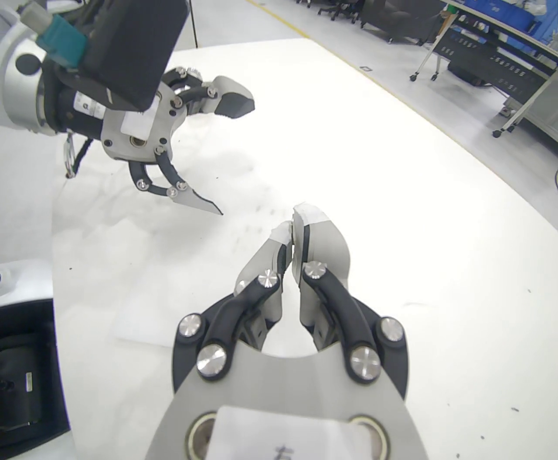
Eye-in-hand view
Depth comparison of pixel (63, 123) and pixel (507, 181): the farther is pixel (507, 181).
Depth comparison of pixel (429, 21) and pixel (269, 166): the farther is pixel (429, 21).
Depth comparison of pixel (473, 94) and pixel (237, 162): the farther is pixel (473, 94).
The real-world distance between pixel (473, 94) and pixel (429, 21) is approximately 172.8 cm.
Pixel (199, 68) is at a depth of 42.1 cm.
From pixel (63, 123) to pixel (507, 181) it is 235.7 cm.
Straight-line distance, pixel (199, 68) to pixel (269, 166): 32.2 cm.
